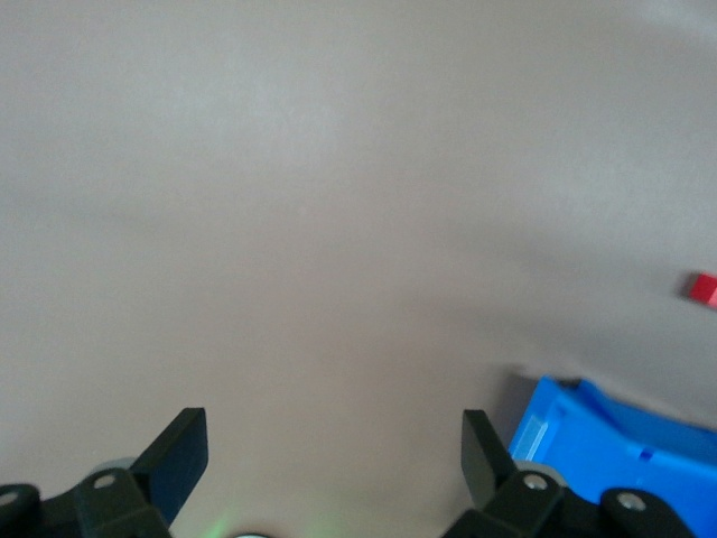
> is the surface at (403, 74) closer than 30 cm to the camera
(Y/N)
N
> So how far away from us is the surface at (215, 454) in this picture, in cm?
65.7 cm
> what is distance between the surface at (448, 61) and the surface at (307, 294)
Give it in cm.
34.0 cm
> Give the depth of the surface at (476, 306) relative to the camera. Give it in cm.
57.4 cm
